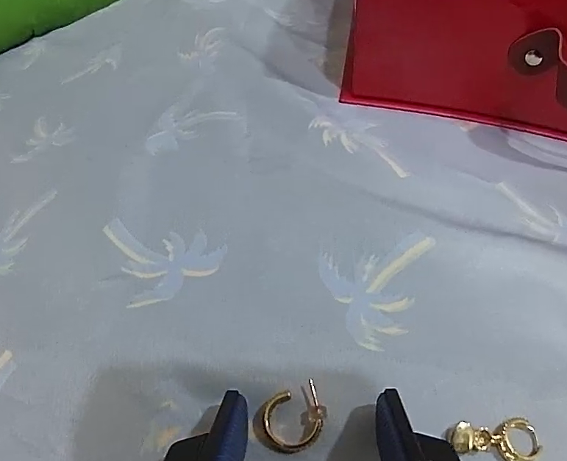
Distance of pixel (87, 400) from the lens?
~0.126 m

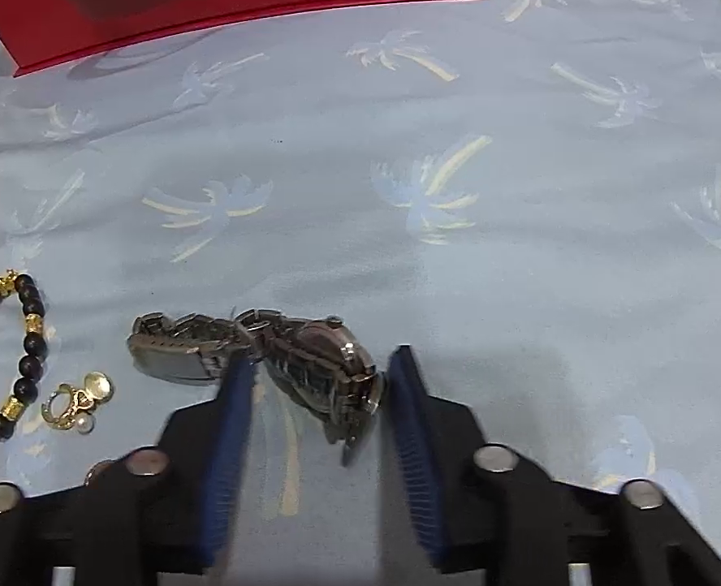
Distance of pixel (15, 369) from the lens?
~0.143 m

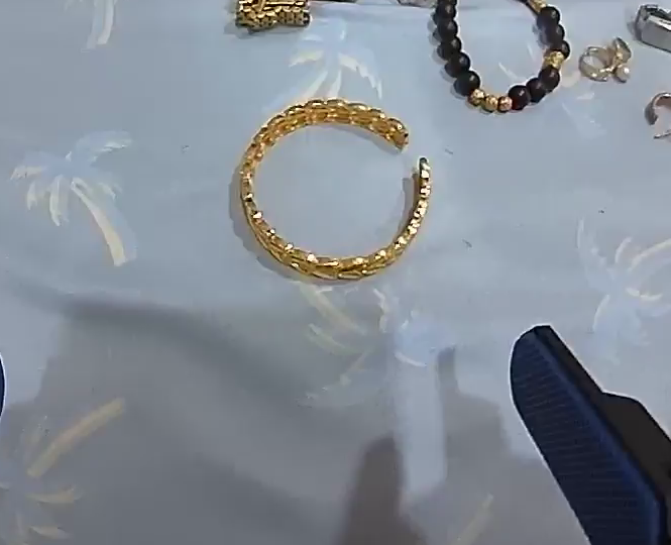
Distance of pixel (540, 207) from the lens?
~0.187 m

